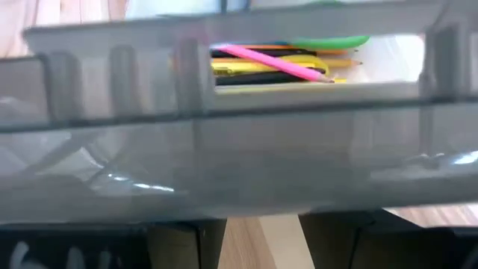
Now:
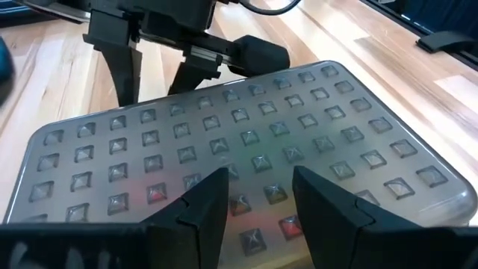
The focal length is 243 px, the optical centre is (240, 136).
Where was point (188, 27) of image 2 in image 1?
out of view
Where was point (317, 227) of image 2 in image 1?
on the gripper
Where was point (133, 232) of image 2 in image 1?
on the gripper
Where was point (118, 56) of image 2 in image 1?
moved
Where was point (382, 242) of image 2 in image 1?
on the gripper
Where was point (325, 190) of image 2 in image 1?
on the gripper
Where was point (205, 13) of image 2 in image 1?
moved
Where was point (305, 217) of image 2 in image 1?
on the gripper
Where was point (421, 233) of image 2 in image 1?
on the gripper
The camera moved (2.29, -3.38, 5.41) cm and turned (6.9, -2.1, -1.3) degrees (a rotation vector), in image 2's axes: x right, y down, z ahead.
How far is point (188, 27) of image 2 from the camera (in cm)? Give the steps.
Same point in image 1: out of view, so can't triangulate
Estimated depth ≈ 15.0 cm
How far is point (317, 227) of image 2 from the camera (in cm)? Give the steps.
Same point in image 1: it moves with the camera, so can't triangulate
Estimated depth ≈ 8.0 cm
